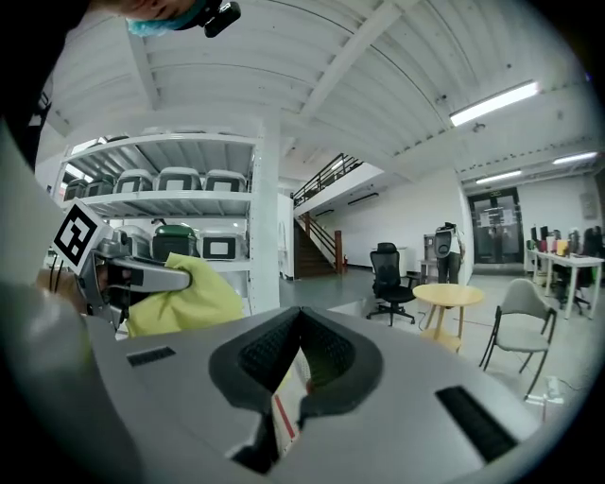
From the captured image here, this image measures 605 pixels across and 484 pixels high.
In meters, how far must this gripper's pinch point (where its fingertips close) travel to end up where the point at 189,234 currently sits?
1.025

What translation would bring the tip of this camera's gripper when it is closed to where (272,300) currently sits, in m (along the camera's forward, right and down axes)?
(1.196, -0.266, 0.510)

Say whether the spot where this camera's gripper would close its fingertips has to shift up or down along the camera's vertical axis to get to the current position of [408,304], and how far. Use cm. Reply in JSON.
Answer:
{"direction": "down", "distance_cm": 108.7}

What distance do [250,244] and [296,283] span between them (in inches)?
100.95

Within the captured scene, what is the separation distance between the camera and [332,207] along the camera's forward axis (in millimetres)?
6123

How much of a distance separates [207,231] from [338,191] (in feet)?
13.358

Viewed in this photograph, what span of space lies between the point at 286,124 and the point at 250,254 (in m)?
1.738

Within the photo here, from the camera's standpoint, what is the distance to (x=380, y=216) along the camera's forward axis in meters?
4.266

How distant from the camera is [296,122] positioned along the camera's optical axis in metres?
1.560

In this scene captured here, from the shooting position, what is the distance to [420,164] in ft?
8.149

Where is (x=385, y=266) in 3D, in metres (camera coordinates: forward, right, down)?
(2.024, 1.302, 0.384)

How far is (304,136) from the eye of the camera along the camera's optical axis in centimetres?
176.7

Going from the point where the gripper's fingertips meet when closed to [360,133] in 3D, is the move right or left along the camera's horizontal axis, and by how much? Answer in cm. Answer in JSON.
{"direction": "right", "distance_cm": 98.0}

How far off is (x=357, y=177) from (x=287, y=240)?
2486 millimetres

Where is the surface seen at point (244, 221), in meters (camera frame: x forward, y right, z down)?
(1.378, -0.571, -0.198)

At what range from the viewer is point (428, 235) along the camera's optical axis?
2848 millimetres

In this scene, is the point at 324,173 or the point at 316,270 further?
the point at 324,173

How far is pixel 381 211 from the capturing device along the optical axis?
13.877 feet

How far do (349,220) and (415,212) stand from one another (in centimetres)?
265.6

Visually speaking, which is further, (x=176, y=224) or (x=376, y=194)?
(x=376, y=194)

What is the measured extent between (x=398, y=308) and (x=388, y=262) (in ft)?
2.403

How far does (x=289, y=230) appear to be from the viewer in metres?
3.700

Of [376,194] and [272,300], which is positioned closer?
[272,300]

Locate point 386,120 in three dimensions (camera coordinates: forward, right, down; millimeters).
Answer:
(1568, 1261, -1798)

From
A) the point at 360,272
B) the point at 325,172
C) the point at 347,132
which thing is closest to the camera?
the point at 347,132

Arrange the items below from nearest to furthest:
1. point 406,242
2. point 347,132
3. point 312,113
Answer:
point 312,113, point 347,132, point 406,242

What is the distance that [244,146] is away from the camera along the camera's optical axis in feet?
3.021
